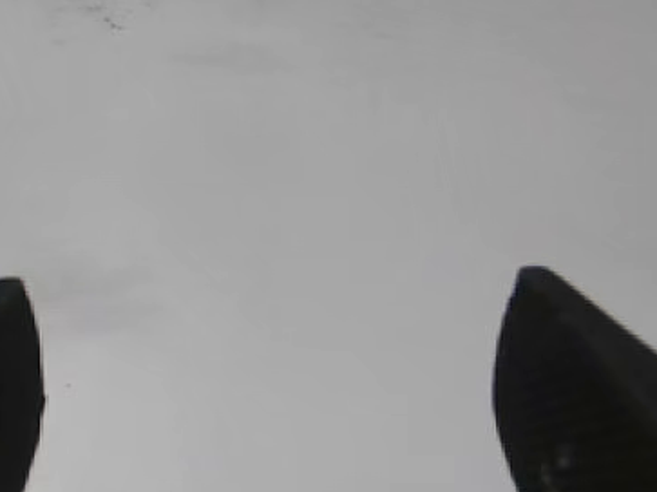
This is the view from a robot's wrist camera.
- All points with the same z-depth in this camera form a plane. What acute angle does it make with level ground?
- 34 deg
